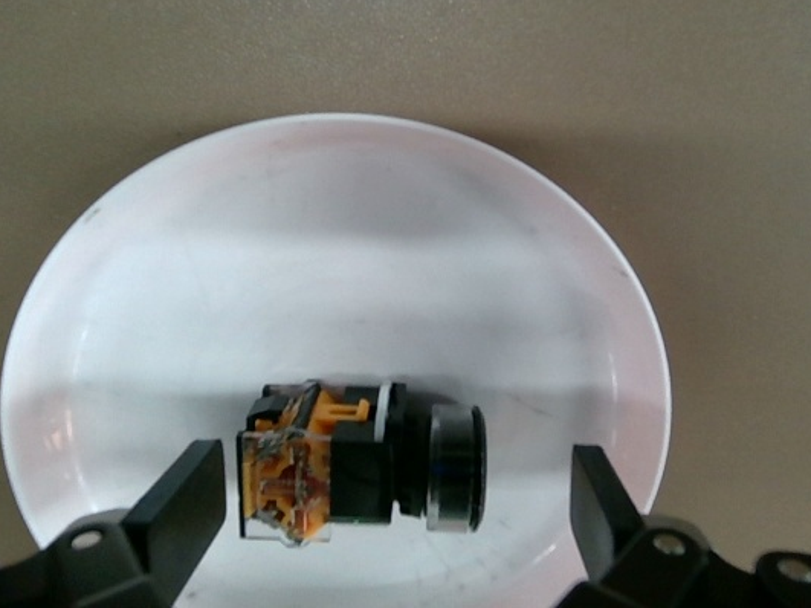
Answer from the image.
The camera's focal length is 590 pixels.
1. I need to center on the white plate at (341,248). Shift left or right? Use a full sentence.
For alignment with the white plate at (341,248), the direction of travel is left.
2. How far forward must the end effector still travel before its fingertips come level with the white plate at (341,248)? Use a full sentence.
In the gripper's forward direction, the gap from the tips to the white plate at (341,248) measures 1.2cm.
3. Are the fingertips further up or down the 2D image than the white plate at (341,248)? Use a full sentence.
In the 2D image, the fingertips appear further down.
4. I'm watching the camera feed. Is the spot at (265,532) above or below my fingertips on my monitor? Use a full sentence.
In the picture, the spot at (265,532) is below the fingertips.
